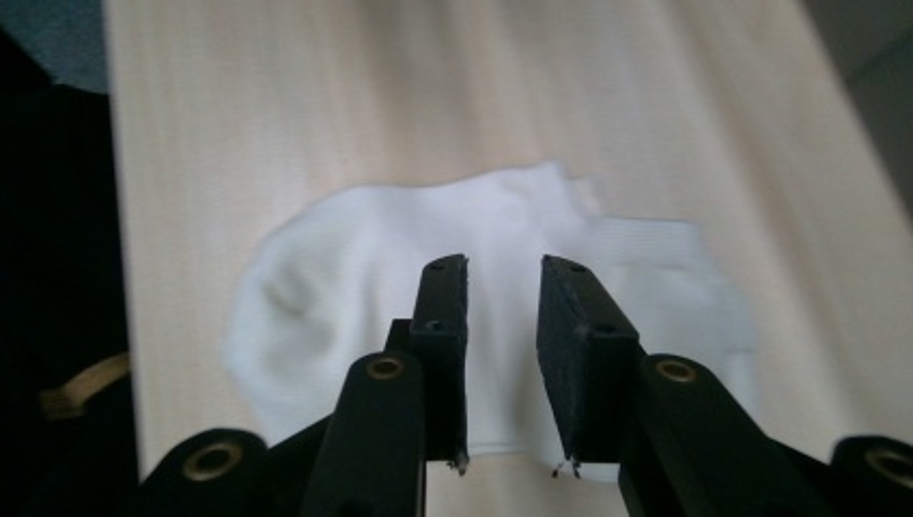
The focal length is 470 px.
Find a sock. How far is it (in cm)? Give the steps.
Position in the image: (356, 248)
Edges: (469, 179), (505, 451)
Span in pixels = sqrt((505 - 469)**2 + (451 - 179)**2) = 274 px
True span ~ 8.9 cm
Distance from the camera = focal length * true span / span in pixels = 470 * 8.9 / 274 = 15.3 cm
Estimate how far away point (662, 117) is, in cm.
16.3
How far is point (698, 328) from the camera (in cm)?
14.8
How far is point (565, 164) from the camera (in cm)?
16.1
